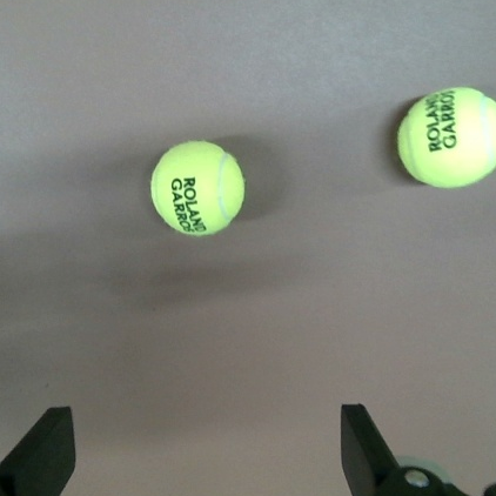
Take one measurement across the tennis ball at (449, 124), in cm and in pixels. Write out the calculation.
Actual span ≈ 6.4 cm
Edges: (440, 92), (467, 185)
Span in pixels = √((467 - 440)² + (185 - 92)²) = 97 px
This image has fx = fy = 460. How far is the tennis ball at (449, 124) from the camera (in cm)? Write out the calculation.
Distance from the camera = focal length · actual span / span in pixels = 460 · 6.4 / 97 = 30.4 cm
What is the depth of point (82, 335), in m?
0.41
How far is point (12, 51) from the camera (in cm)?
34.0
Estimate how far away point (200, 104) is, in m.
0.34
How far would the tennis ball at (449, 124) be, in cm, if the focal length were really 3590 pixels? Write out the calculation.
Distance from the camera = focal length · actual span / span in pixels = 3590 · 6.4 / 97 = 236.9 cm
